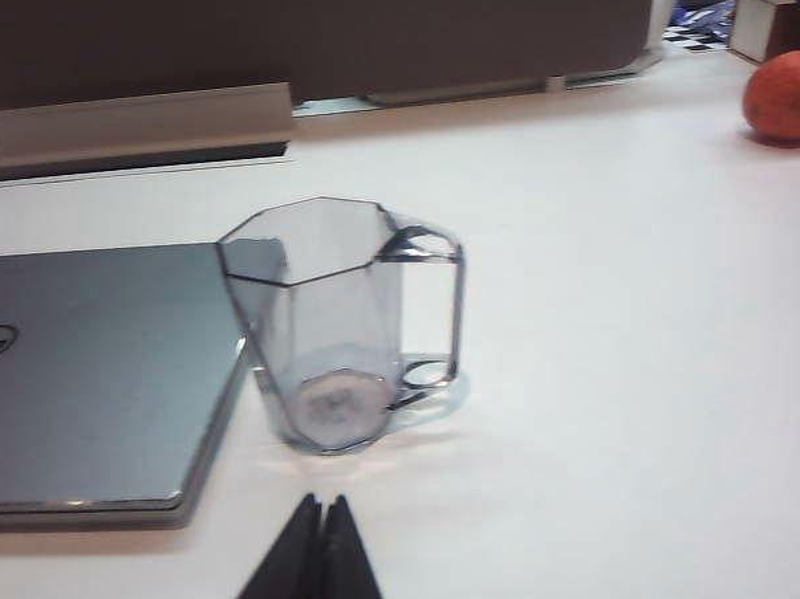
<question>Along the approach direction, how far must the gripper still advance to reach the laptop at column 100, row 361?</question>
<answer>Approx. 203 mm.</answer>
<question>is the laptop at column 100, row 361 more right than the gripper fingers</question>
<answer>no</answer>
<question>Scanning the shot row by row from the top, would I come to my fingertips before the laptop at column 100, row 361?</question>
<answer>No.</answer>
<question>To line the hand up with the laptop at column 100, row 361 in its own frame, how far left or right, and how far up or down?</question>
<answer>155 mm left, 133 mm down.</answer>
